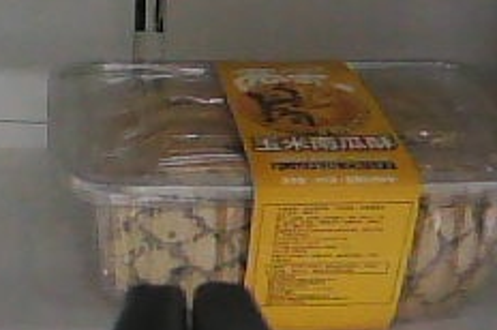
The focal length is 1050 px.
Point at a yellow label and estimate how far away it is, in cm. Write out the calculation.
Pixel: (337, 178)
Edge pixels: (255, 201), (421, 180)
Size in pixels = √((421 - 255)² + (201 - 180)²) = 167 px
Real size ≈ 7.2 cm
Distance from the camera = focal length × real size / size in pixels = 1050 × 7.2 / 167 = 45.3 cm
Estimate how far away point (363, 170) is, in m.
0.454
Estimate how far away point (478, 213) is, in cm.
46.9
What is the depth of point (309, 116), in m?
0.500
